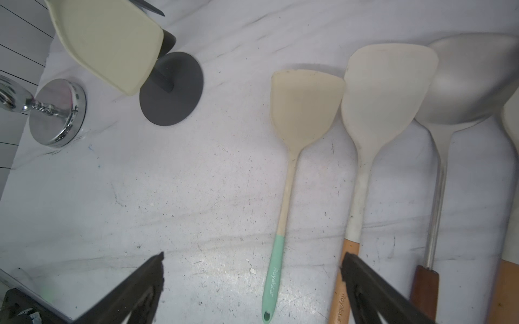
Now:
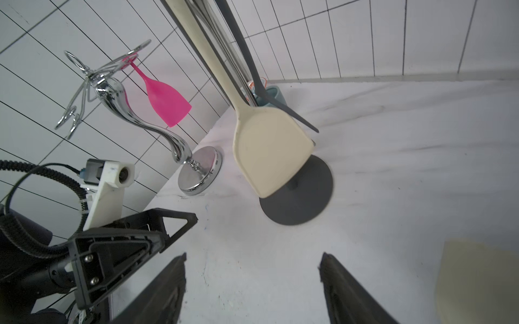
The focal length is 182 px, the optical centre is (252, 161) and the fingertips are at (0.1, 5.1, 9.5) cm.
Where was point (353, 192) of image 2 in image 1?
[218, 74]
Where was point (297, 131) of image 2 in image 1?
[136, 12]
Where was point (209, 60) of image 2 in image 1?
out of view
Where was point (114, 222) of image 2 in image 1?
out of view
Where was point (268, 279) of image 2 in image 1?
[173, 170]
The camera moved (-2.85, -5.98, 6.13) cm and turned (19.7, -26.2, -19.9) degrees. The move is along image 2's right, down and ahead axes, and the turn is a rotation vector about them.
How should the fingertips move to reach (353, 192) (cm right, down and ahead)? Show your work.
In image 1: (218, 74)
Lens distortion: small, but non-square pixels can throw off triangulation
Depth ≈ 27.6 cm
Right of the camera ≈ 15.5 cm
Down from the camera ≈ 4.4 cm
Offset = (right, down, depth) - fingertips = (15.5, 4.4, 27.6) - (0.1, 5.1, 9.5) = (15.4, -0.7, 18.1) cm
Is that point where the fingertips would close? no
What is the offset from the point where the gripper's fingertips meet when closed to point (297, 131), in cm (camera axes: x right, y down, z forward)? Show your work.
In image 1: (136, 12)
Lens distortion: small, but non-square pixels can throw off triangulation
Depth ≈ 22.7 cm
Right of the camera ≈ 5.7 cm
Down from the camera ≈ -3.5 cm
Offset = (right, down, depth) - fingertips = (5.7, -3.5, 22.7) - (0.1, 5.1, 9.5) = (5.6, -8.6, 13.2) cm
Is that point where the fingertips would close? no
